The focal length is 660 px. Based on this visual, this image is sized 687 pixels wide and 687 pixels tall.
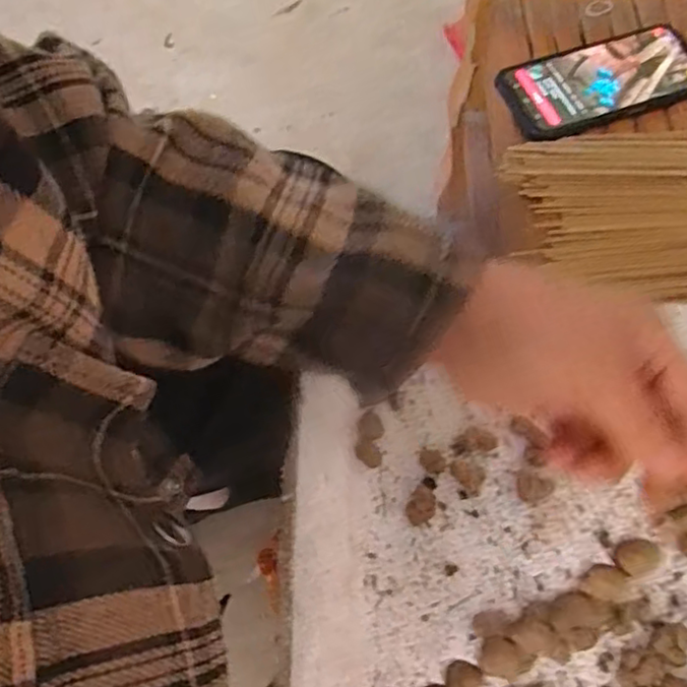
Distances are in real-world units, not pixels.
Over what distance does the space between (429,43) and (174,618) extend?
1084 mm

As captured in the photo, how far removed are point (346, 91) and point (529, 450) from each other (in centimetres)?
82.0

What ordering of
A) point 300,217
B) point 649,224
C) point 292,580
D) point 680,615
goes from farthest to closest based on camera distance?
point 649,224 > point 680,615 > point 292,580 > point 300,217

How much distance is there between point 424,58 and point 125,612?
3.482 feet

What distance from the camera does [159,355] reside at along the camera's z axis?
0.903ft

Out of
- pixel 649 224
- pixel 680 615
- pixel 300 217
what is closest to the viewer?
pixel 300 217

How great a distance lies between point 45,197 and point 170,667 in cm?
11.7

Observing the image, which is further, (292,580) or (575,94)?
(575,94)

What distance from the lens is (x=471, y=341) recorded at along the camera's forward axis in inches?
10.43

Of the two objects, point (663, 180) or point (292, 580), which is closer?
point (292, 580)

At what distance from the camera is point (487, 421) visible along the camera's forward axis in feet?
1.284

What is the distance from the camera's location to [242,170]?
10.45 inches

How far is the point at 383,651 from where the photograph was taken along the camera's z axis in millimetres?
340

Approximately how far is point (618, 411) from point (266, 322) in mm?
138

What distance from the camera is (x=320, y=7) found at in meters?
1.115

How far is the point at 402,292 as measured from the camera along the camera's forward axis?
0.826 feet

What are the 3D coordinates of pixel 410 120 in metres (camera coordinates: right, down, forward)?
(0.104, -0.350, 1.034)

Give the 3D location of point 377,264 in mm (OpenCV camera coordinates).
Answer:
(13, -30, 254)

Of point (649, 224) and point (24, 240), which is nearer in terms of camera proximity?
point (24, 240)

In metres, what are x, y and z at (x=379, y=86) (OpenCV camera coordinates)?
(0.057, -0.407, 1.044)

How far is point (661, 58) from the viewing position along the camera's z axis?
547 millimetres

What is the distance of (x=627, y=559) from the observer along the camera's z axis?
249 mm

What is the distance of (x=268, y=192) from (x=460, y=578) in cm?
22.8
